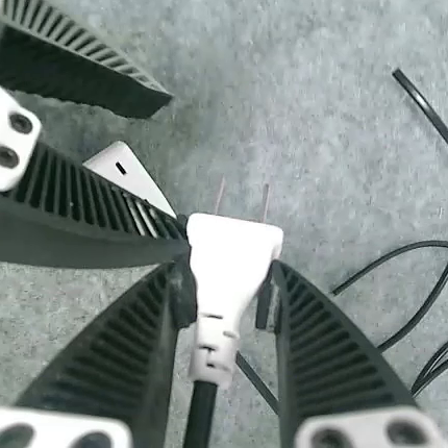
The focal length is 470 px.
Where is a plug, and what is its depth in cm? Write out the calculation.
Location: (230, 250)
Edge pixels: (208, 381), (237, 219)
Size in pixels = √((237 - 208)² + (381 - 219)²) = 165 px
Actual size ≈ 4.0 cm
Depth = focal length · actual size / size in pixels = 470 · 4.0 / 165 = 11.4 cm
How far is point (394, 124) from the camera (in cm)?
29.2
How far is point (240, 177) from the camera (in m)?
0.264
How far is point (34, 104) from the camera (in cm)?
22.6
